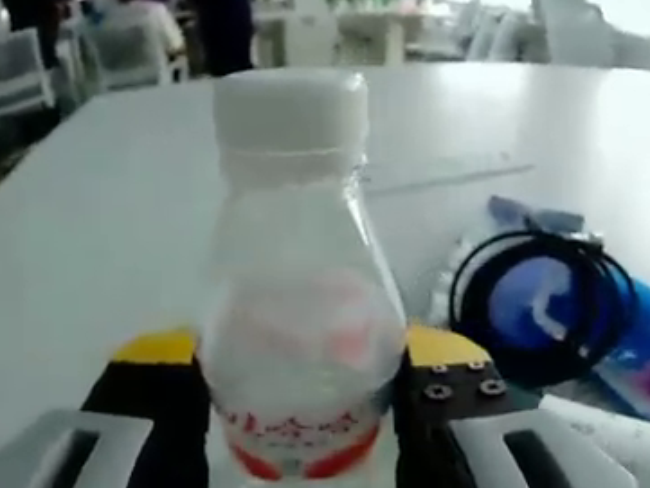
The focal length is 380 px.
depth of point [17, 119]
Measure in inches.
66.9 in

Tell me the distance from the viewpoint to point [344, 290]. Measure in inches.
3.1 in

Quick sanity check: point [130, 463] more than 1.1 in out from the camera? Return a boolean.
True

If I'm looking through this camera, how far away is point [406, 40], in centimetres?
303.0 cm

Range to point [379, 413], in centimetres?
9.5 cm

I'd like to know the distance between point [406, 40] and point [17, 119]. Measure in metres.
3.179 m

